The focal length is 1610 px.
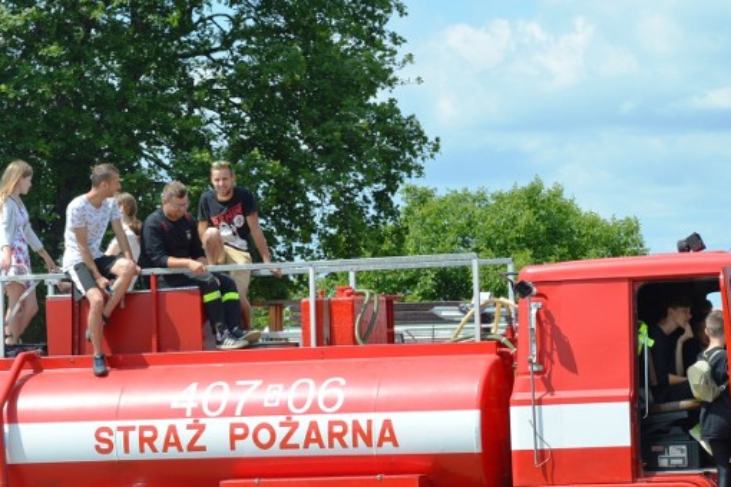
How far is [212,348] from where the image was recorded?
1255cm

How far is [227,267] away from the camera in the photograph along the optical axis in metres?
12.2

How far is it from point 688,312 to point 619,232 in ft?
222

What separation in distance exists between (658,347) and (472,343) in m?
1.33

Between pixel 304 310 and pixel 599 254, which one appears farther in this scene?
pixel 599 254

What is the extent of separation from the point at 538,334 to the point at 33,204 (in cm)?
1717

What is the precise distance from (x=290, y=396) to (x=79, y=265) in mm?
2169

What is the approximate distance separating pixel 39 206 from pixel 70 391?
605 inches

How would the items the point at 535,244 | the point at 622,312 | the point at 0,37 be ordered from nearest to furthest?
1. the point at 622,312
2. the point at 0,37
3. the point at 535,244

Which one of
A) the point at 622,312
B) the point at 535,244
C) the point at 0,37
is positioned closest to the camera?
the point at 622,312

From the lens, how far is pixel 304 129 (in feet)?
93.7

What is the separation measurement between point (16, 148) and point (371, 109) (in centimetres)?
641

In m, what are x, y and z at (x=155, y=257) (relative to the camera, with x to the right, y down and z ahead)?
(-1.65, 0.11, 12.78)

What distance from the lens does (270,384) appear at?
1172 centimetres

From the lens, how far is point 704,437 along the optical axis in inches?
420

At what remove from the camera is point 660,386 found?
36.6 ft

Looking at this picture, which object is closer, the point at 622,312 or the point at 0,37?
the point at 622,312

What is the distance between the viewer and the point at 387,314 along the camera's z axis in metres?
12.3

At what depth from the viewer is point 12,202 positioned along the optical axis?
44.0ft

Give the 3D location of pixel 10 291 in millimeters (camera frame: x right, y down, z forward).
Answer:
(-2883, 391, 13233)

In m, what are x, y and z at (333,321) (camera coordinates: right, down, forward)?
(-0.24, 0.59, 12.21)

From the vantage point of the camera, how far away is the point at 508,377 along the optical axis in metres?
11.4
